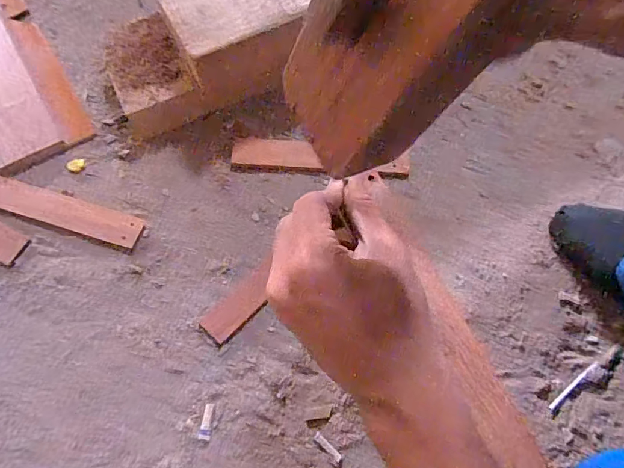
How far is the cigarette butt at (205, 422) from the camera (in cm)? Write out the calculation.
Opposite edges: (208, 403), (203, 440)
True size: about 3.9 cm
Size in pixels = sqrt((208 - 203)^2 + (440 - 403)^2) = 37 px
Focal length: about 430 px
Depth = focal length * true size / size in pixels = 430 * 3.9 / 37 = 45.3 cm
